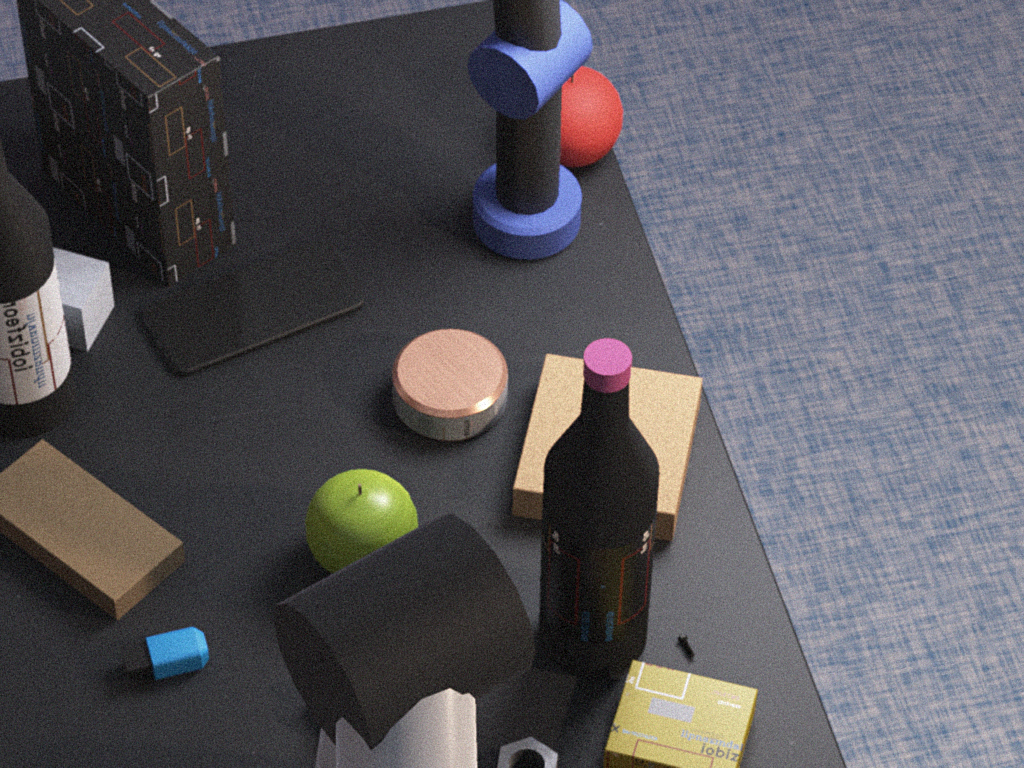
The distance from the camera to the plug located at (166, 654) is 6.9 ft.
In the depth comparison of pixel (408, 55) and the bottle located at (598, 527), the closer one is the bottle located at (598, 527).
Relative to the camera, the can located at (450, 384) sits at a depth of 7.3 ft.
